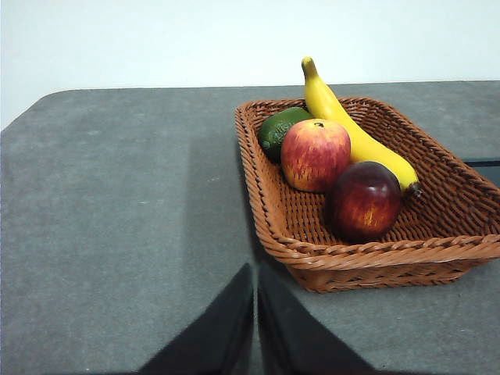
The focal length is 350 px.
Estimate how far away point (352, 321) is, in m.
0.25
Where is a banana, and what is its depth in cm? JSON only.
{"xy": [323, 105], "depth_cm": 41.4}
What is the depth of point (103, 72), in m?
0.68
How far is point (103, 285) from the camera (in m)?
0.27
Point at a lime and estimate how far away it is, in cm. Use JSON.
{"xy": [275, 126], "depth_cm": 39.9}
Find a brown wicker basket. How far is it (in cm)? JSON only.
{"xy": [458, 193], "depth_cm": 30.6}
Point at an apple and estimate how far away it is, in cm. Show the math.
Position in the image: (316, 144)
Edges: (315, 119), (315, 191)
Apparent span = 191 - 119 = 72 px
True span ≈ 7.3 cm
Distance from the camera = focal length * true span / apparent span = 350 * 7.3 / 72 = 35.5 cm
